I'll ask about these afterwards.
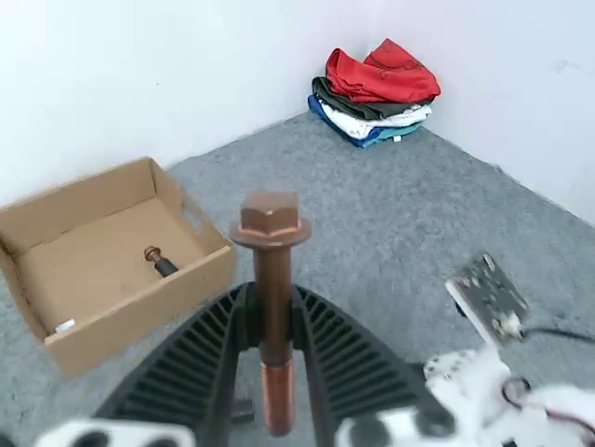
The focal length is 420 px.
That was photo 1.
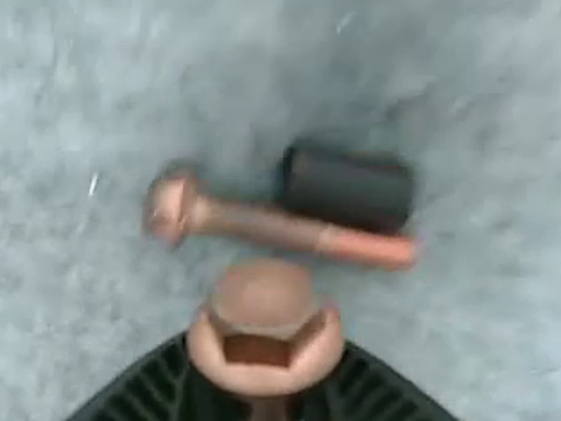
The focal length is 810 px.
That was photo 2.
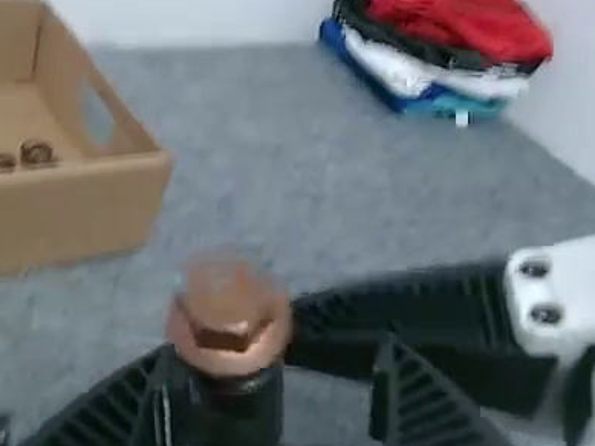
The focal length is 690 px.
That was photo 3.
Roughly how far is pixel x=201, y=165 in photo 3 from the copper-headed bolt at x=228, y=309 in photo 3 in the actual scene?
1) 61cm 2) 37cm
2) 37cm
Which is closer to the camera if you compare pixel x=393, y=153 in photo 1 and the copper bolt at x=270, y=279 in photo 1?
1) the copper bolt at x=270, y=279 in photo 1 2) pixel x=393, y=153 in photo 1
1) the copper bolt at x=270, y=279 in photo 1
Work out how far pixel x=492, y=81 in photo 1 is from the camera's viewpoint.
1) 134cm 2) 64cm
2) 64cm
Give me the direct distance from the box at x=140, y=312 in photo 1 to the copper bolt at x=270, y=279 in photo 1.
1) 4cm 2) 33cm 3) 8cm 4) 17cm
2) 33cm
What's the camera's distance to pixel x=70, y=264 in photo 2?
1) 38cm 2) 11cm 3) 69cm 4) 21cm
4) 21cm
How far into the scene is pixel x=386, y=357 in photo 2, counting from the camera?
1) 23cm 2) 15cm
1) 23cm
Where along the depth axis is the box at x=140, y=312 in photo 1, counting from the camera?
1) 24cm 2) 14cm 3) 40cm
3) 40cm
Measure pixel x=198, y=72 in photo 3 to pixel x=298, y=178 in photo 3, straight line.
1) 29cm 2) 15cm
2) 15cm
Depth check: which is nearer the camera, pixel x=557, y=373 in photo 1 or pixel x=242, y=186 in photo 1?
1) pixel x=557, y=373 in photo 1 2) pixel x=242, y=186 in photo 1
1) pixel x=557, y=373 in photo 1
